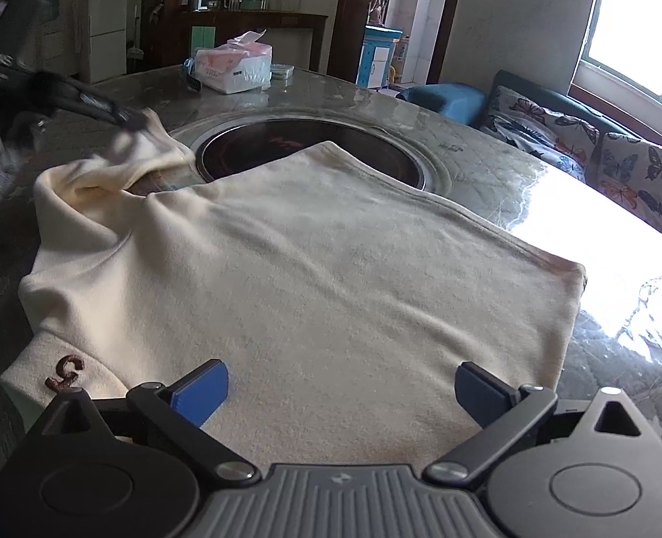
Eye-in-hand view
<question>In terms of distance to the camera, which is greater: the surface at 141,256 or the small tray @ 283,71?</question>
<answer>small tray @ 283,71</answer>
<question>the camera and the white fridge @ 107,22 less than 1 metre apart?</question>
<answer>No</answer>
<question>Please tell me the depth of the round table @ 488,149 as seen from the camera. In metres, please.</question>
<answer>0.480</answer>
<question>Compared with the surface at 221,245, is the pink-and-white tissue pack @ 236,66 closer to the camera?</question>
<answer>No</answer>
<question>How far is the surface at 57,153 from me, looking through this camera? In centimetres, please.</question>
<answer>32.0</answer>
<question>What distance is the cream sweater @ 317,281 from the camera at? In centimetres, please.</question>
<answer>21.1</answer>
